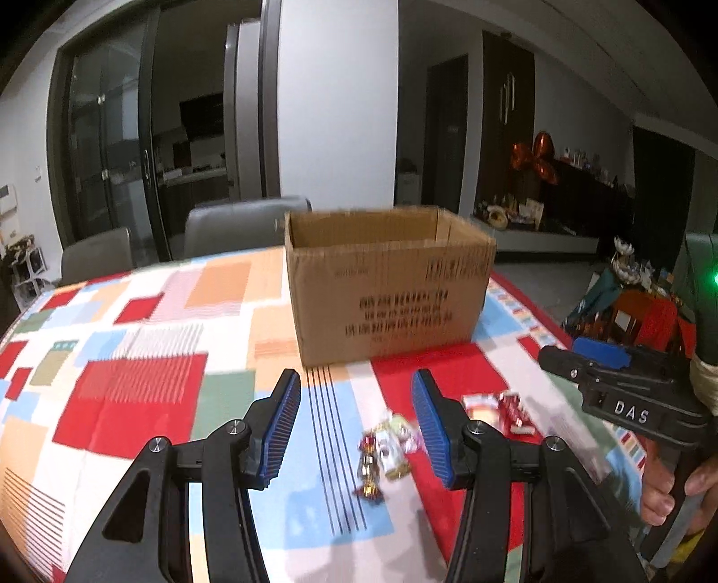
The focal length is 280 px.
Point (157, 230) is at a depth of 4.1ft.
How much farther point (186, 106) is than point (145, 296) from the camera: 5.8ft.
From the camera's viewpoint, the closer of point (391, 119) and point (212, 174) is point (391, 119).
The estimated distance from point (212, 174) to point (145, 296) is 9.5ft.
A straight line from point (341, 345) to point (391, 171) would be 4.2ft long.
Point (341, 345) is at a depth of 1.0ft.
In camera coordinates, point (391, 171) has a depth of 4.3ft.
